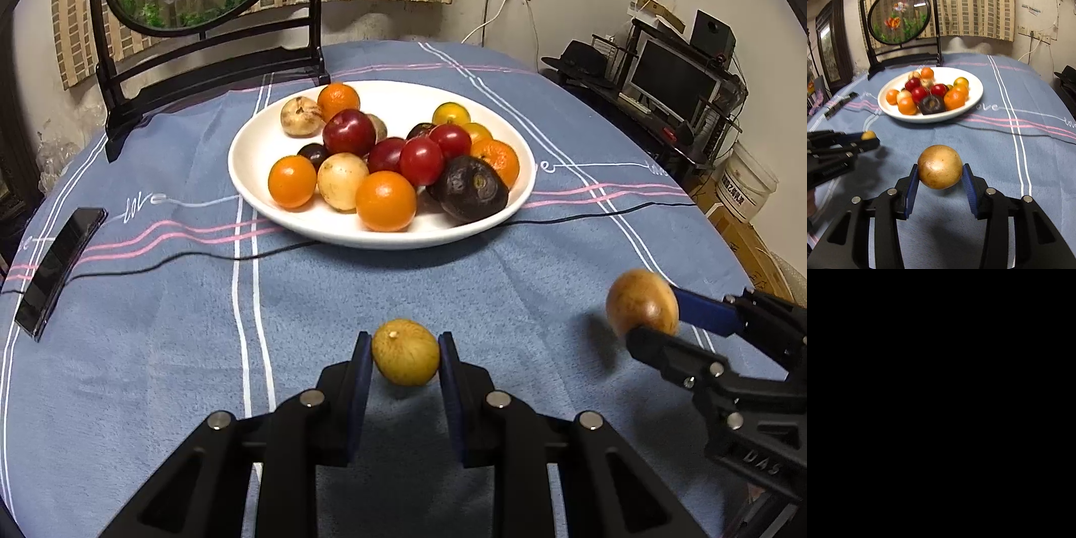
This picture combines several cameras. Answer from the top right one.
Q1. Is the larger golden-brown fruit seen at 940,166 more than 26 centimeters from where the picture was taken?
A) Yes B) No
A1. B) No

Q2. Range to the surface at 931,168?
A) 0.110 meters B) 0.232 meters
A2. A) 0.110 meters

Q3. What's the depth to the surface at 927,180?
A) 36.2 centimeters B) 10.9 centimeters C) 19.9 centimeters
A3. B) 10.9 centimeters

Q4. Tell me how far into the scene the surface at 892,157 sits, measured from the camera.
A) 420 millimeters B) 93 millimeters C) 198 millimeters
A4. C) 198 millimeters

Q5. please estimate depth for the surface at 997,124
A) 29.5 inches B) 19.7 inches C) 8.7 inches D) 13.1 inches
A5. C) 8.7 inches

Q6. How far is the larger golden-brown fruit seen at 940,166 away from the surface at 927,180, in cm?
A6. 1.7 centimeters

